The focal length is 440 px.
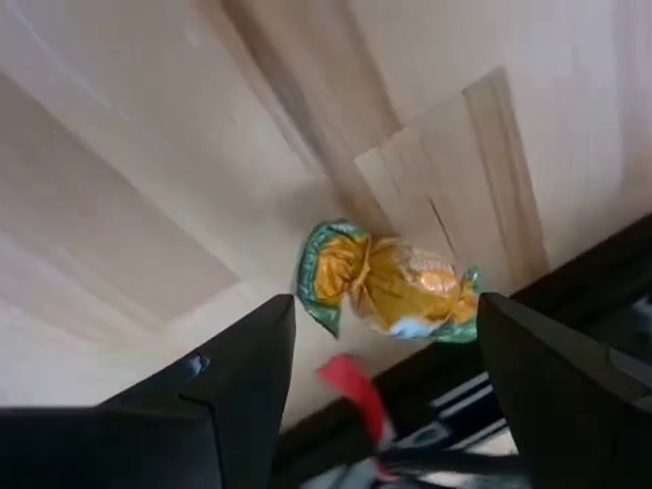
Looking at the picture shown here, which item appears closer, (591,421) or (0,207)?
(591,421)

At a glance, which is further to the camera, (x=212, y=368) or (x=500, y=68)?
(x=500, y=68)

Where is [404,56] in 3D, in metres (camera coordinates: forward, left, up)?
(0.098, -0.018, 0.042)

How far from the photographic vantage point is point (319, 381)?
0.551 feet

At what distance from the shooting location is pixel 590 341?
0.08 m

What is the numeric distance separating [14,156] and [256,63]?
0.05 m

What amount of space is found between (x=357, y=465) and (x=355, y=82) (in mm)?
139

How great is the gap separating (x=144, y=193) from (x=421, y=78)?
6.9 cm

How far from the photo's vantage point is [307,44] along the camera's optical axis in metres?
0.09

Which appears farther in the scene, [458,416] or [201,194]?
[458,416]

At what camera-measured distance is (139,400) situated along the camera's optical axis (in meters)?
0.06

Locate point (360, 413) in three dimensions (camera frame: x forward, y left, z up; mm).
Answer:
(172, -14, -66)

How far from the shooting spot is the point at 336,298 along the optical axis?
114 mm

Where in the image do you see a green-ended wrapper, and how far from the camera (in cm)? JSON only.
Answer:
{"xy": [385, 284], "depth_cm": 11.3}

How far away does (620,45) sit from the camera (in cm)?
11.1

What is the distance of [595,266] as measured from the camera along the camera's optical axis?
16.0cm

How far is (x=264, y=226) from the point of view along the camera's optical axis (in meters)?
0.12

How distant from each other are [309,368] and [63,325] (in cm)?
7.8
